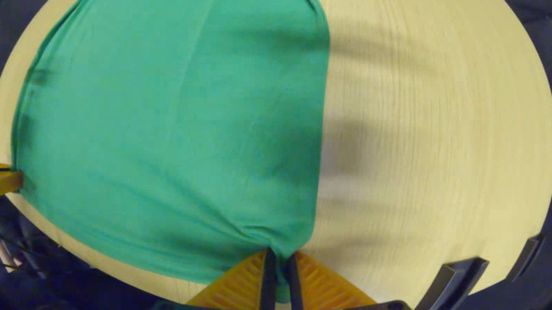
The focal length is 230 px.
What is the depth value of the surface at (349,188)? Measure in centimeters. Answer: 13.5
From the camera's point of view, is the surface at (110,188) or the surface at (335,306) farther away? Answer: surface at (110,188)
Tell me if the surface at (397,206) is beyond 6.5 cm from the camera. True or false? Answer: True
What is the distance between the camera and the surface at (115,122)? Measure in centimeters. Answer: 14.2
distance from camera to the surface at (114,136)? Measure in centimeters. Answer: 14.2
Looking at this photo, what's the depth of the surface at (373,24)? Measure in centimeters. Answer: 13.4
